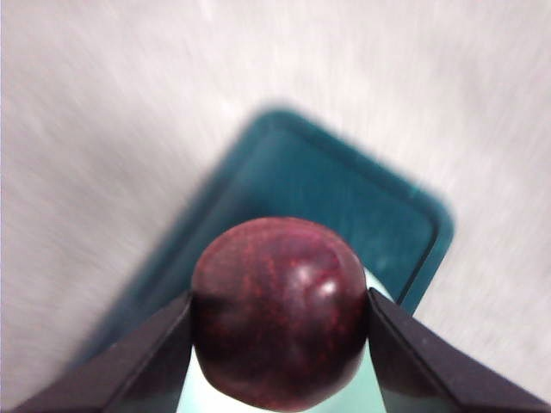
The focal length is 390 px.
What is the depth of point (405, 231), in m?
0.272
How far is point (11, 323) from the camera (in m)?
0.251
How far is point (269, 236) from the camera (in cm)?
11.1
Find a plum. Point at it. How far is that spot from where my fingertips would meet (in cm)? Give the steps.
Where the fingertips would meet: pixel (285, 300), depth ≈ 12.3 cm
Plum: pixel (281, 311), depth ≈ 10.0 cm
Ahead = object depth − fingertip depth = 10.0 − 12.3 = -2.3 cm
Right of the fingertips ≈ -0.1 cm
Down from the fingertips ≈ -0.3 cm
Total distance = √(ahead² + right² + down²) = √((-2.3)² + (-0.1)² + (-0.3)²) = 2.3 cm
